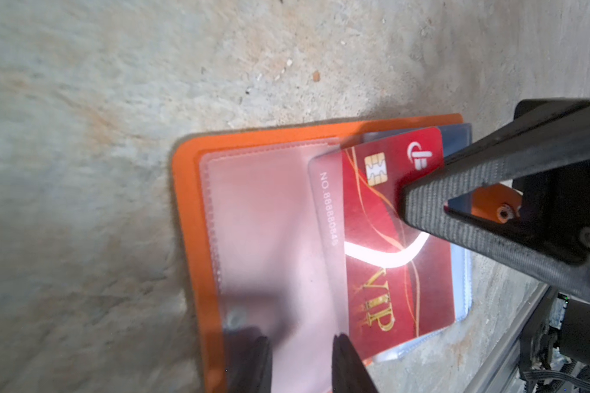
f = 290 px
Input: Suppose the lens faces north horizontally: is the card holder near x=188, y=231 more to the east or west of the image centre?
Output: west
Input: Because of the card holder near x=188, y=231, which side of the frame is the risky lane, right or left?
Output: left
